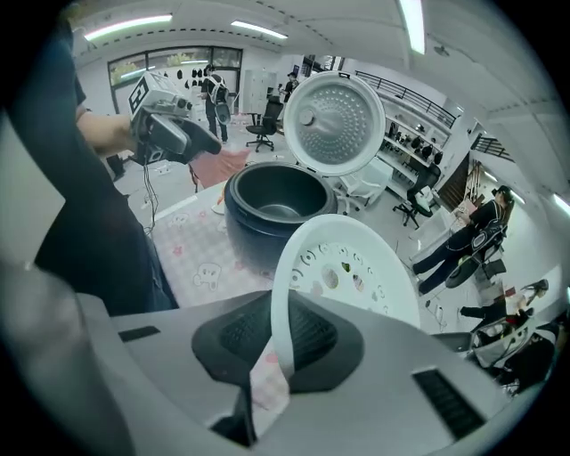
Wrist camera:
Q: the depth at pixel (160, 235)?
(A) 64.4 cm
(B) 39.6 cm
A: (B) 39.6 cm
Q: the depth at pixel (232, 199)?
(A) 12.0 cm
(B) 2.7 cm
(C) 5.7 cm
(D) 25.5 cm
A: (D) 25.5 cm
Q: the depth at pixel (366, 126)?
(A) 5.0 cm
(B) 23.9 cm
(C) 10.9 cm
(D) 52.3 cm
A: (B) 23.9 cm
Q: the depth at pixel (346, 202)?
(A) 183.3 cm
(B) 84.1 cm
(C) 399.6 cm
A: (A) 183.3 cm
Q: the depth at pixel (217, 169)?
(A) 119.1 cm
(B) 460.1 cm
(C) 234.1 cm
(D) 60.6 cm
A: (A) 119.1 cm
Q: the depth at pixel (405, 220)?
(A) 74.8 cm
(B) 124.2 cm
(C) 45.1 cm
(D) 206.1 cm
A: (D) 206.1 cm
